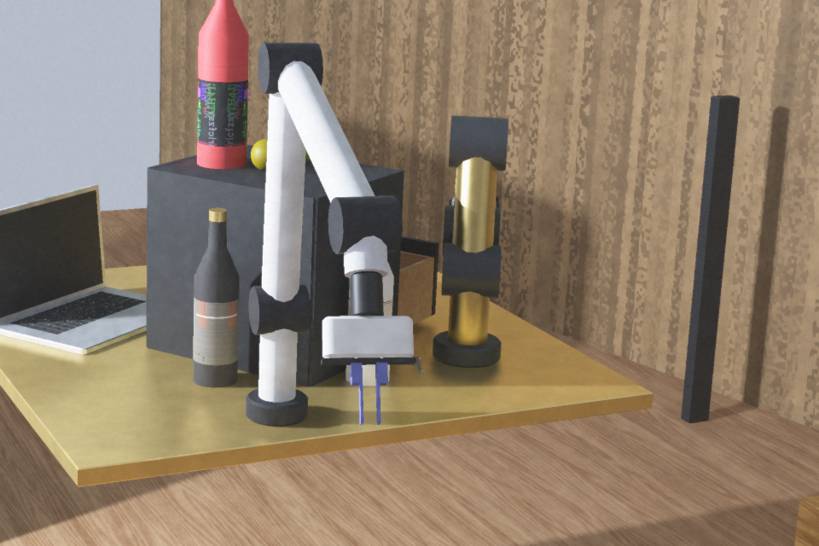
distance camera point (496, 351)
Report lengths in cm. Answer in a sentence. Looking through the camera, point (496, 351) is about 310cm away.
What's the distance to point (466, 123) from the camera position (cm)? Answer in a sentence. The estimated depth of point (466, 123) from the camera is 307cm.
Which of the laptop seen at (62, 276) and the bottle seen at (216, 310) is at the front, depth-wise? Answer in a sentence. Out of the laptop seen at (62, 276) and the bottle seen at (216, 310), closest to the camera is the bottle.
Compute the depth of point (579, 478) in camera coordinates. Report lengths in cm. Answer in a sentence. From where the picture was taken, point (579, 478) is about 489cm away.
Depth to point (206, 40), please. Report lengths in cm. Answer in a sentence. The camera sees point (206, 40) at a depth of 299cm.
How far are the bottle seen at (216, 310) and point (141, 270) from each other (cm)? Answer in a sentence. The real-world distance between the bottle seen at (216, 310) and point (141, 270) is approximately 76cm.
Would you say point (141, 270) or point (246, 227) is farther from the camera? Answer in a sentence. Of point (141, 270) and point (246, 227), the one sitting further away is point (141, 270).
Less than 120cm between the lens and point (589, 391)? Answer yes or no. No.
